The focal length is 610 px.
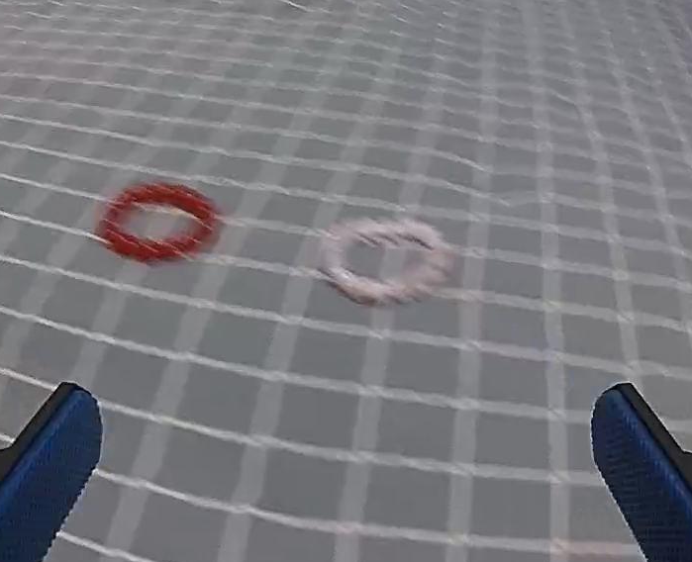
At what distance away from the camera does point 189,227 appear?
38.3 cm

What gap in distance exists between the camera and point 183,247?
366 millimetres

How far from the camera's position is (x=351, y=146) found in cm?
46.0

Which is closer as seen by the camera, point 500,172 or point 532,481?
point 532,481

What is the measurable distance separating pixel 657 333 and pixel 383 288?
0.175 metres

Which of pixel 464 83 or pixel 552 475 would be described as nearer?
pixel 552 475

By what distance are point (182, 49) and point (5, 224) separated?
0.920 ft

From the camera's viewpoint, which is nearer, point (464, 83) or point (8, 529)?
point (8, 529)

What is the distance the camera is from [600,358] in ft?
1.089

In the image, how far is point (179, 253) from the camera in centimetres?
36.4

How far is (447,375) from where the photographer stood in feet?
1.049

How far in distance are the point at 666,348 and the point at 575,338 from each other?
0.205 feet

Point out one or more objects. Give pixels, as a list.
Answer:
- red bead bracelet (159,223)
- white bead bracelet (387,260)

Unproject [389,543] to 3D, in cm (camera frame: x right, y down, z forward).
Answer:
(1.9, 11.9, 25.8)

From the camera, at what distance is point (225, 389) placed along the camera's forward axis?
1.002ft

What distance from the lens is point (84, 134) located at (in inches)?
17.66

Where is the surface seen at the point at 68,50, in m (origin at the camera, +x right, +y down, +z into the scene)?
(-0.289, -0.232, 0.553)
